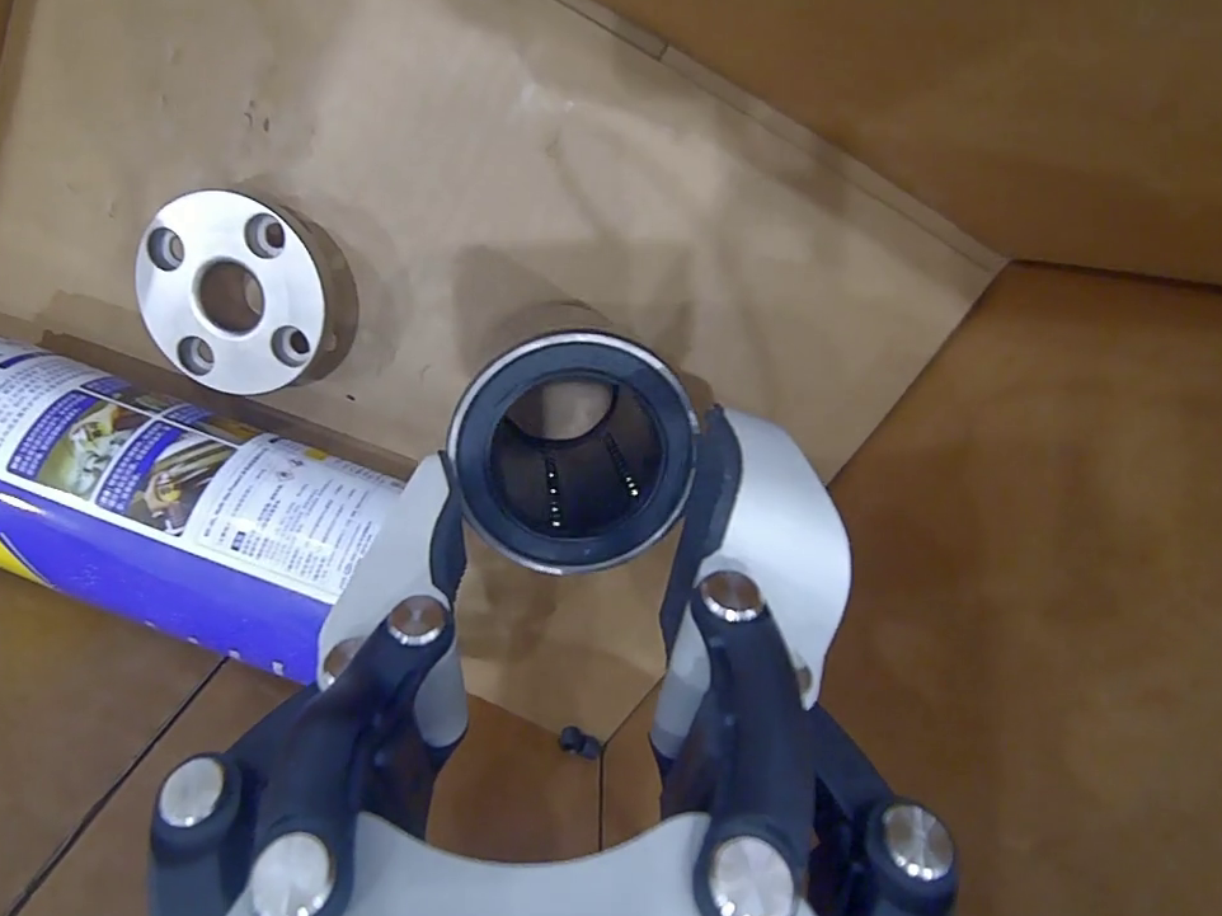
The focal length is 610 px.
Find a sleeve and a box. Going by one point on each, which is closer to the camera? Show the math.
Sleeve: at (573, 449), depth: about 17.0 cm
Box: at (1030, 134), depth: about 9.6 cm
Comparison: 9.6 < 17.0
Answer: box
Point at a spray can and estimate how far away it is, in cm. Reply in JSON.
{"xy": [116, 477], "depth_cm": 15.1}
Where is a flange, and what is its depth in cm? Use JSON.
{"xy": [230, 295], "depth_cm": 17.2}
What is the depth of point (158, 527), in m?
0.150
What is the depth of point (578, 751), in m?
0.237
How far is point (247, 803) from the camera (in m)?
0.070
